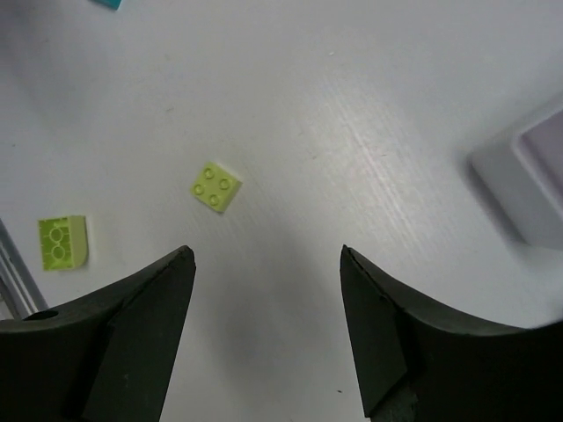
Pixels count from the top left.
Query: At what distance from the camera does pixel (144, 71) appear?
Result: 31.6cm
Query: How far into the scene is the small lime brick at (216, 187), counting from the camera?
Result: 28.9cm
Query: Pixel (530, 54) is less than 60cm from camera, true?
Result: Yes
